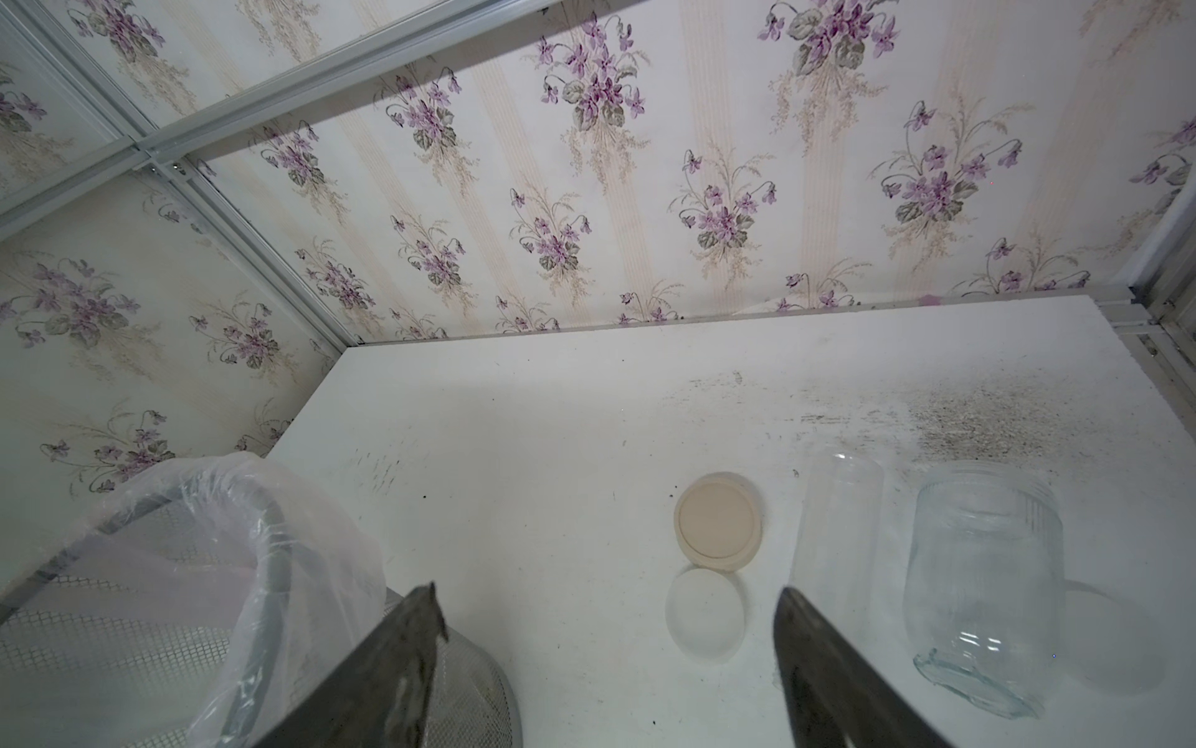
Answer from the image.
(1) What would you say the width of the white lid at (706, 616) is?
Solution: Just about 6.8 cm.
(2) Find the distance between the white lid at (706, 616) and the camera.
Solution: Roughly 36.2 cm from the viewpoint.
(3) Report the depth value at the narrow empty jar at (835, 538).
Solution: It's roughly 37.0 cm from the lens.
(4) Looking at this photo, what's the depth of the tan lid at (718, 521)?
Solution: Its depth is about 40.3 cm.
